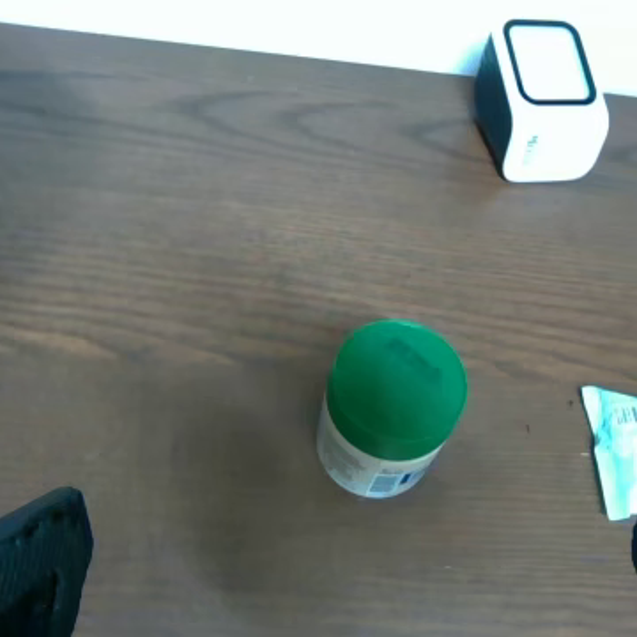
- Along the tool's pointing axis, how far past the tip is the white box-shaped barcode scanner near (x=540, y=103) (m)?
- Approx. 0.417 meters.
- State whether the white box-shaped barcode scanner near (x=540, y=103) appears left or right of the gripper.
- Right, judging by the image.
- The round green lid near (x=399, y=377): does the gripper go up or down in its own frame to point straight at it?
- It's down in the gripper's frame.
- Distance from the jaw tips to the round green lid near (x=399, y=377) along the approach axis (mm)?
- 161 millimeters in the pointing direction.
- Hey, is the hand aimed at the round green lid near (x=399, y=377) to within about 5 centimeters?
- no
